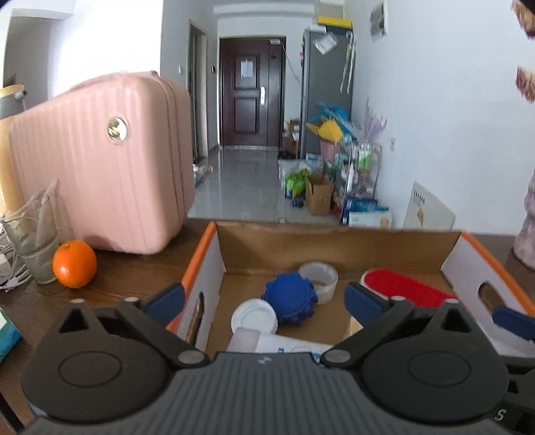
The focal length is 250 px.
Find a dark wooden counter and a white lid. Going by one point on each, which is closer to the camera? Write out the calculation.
Dark wooden counter: at (133, 271), depth: about 29.5 cm
White lid: at (253, 316), depth: about 21.2 cm
Compare the depths: 21.2 < 29.5
Closer: white lid
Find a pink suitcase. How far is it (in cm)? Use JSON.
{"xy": [100, 174], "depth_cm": 25.2}
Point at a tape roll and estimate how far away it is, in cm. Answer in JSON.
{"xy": [319, 275], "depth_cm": 27.0}
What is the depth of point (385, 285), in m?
0.24
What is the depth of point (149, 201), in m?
0.27
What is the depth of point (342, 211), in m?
1.85
